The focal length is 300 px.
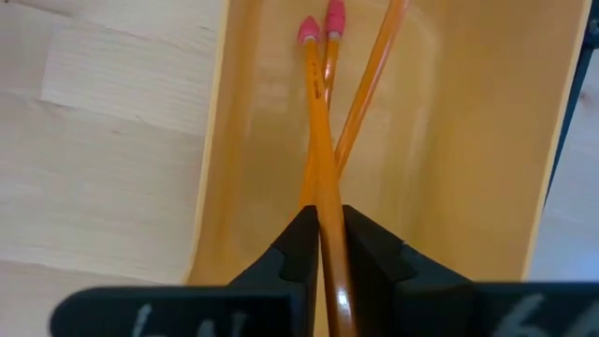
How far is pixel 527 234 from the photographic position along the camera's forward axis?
12.6 cm

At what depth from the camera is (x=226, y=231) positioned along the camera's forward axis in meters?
0.181

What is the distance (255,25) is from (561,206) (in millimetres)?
245

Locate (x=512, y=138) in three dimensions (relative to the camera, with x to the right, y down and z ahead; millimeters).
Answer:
(98, -13, 138)

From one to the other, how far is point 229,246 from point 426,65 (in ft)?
0.532

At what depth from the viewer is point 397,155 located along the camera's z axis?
189mm

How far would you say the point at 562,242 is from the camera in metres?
0.222

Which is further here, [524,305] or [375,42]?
[375,42]

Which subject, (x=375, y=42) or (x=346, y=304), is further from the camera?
(x=375, y=42)

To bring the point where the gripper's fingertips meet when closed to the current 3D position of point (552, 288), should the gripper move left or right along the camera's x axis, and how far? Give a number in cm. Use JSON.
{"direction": "right", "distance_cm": 1.9}

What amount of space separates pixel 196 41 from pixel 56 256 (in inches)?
5.86

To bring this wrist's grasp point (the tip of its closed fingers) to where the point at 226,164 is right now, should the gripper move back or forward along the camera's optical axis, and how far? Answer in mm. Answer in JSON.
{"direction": "forward", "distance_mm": 65}

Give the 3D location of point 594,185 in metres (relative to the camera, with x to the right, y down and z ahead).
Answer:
(0.216, 0.014, 0.220)

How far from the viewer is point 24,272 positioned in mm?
174

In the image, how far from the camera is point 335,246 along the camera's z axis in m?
0.087

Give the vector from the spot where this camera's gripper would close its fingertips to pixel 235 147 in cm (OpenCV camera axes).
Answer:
(-4.7, -3.0, 6.7)

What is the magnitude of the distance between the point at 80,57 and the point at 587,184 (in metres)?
0.342

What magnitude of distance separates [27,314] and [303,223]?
196 millimetres

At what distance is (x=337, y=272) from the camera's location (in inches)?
3.26

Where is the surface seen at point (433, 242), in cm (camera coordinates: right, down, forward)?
(7.7, 4.3, 17.3)

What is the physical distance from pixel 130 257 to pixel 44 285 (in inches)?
2.00

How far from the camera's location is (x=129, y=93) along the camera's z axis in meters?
0.170

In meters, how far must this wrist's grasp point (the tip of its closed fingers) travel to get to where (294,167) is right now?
0.079

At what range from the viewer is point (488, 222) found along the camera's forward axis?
0.472 ft

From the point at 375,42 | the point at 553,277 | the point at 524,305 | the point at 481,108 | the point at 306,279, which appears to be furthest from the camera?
the point at 553,277

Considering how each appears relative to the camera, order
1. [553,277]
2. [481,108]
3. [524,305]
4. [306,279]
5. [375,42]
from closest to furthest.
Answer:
1. [524,305]
2. [306,279]
3. [481,108]
4. [375,42]
5. [553,277]
